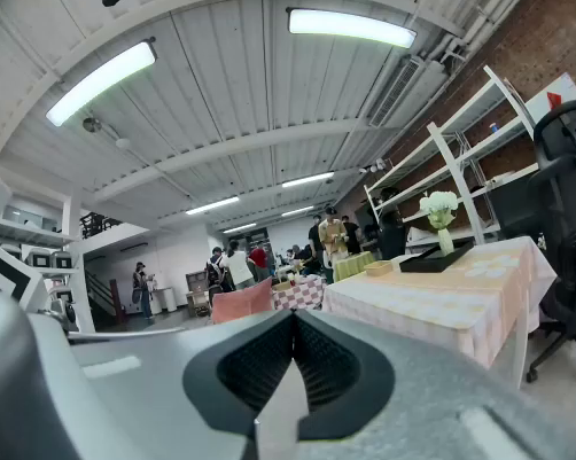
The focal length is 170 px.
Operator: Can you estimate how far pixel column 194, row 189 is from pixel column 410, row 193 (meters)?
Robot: Approximately 4.199 meters
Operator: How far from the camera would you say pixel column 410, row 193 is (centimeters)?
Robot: Approximately 251.4 centimeters
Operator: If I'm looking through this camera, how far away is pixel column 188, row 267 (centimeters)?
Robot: Approximately 507.0 centimeters
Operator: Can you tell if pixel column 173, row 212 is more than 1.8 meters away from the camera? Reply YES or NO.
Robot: YES
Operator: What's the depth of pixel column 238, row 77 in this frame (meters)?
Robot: Approximately 1.449 meters
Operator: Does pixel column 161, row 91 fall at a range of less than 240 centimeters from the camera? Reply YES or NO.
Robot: YES
